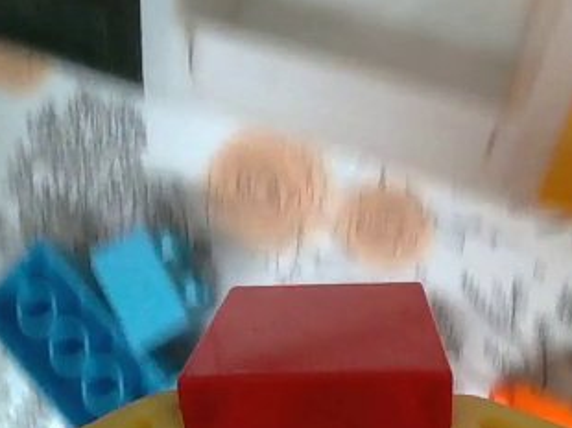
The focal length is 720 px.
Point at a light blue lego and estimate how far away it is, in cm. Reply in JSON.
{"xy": [157, 292], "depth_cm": 21.1}
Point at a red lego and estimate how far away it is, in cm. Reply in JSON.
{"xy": [316, 390], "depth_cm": 7.4}
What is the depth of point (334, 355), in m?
0.078
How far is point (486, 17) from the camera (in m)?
0.248
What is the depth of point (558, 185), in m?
0.197
